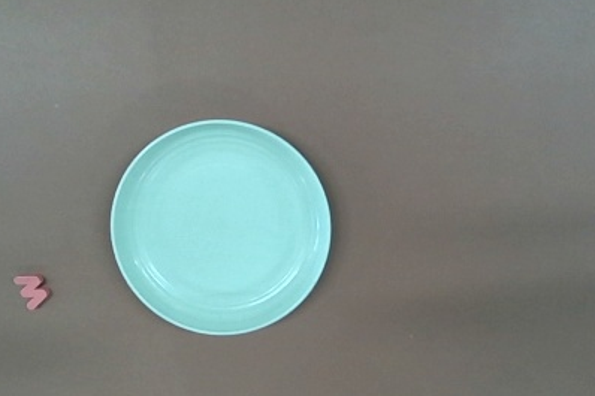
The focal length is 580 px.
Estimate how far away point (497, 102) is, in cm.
51.9
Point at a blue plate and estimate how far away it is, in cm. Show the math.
Position in the image: (219, 209)
Opposite edges: (111, 227), (329, 227)
Apparent size = 329 − 111 = 218 px
True size ≈ 19.8 cm
Distance from the camera = focal length × true size ÷ apparent size = 580 × 19.8 ÷ 218 = 52.7 cm
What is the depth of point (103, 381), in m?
0.58
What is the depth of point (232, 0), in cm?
50.4
